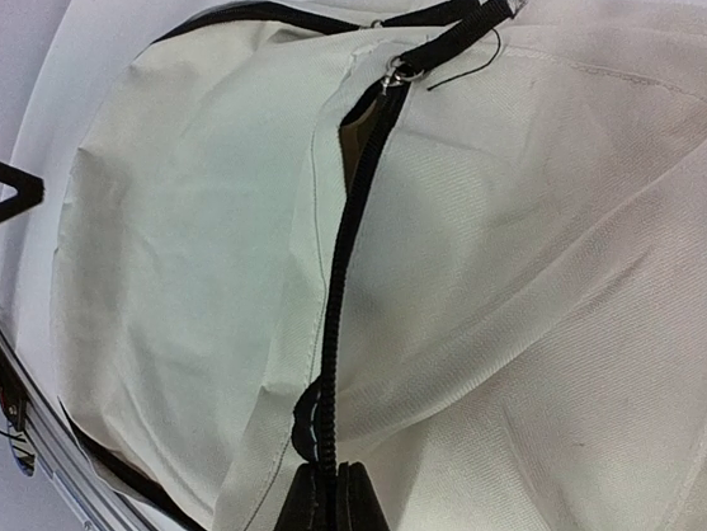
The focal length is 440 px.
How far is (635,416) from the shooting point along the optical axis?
14.5 centimetres

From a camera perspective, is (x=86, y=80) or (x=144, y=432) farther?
(x=86, y=80)

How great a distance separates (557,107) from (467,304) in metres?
0.09

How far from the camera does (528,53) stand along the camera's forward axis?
174 mm

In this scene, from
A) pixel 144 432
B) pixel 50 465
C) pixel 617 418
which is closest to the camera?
pixel 617 418

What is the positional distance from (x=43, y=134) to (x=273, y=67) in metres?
0.47

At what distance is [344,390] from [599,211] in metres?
0.13

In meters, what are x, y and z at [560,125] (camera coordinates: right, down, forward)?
(0.088, -0.059, 0.165)

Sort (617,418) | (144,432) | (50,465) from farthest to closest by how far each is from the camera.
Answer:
(50,465) → (144,432) → (617,418)

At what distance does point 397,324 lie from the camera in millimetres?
178

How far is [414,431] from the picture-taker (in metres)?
0.18

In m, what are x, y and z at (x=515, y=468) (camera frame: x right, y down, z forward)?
(0.069, 0.086, 0.163)

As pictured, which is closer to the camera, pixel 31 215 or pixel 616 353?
pixel 616 353

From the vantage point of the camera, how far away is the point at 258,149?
0.21 metres

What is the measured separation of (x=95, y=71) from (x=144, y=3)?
102 millimetres

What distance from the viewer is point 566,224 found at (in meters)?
0.16

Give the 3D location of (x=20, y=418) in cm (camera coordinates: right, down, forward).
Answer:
(-44.9, 21.1, 44.9)

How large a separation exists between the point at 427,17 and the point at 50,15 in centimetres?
65.8

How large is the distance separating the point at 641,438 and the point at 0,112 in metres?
0.81

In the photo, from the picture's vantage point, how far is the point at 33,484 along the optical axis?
0.45 meters

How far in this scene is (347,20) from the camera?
0.20m

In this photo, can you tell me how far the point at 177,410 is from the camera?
0.21 meters

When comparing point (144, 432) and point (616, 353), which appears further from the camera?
point (144, 432)
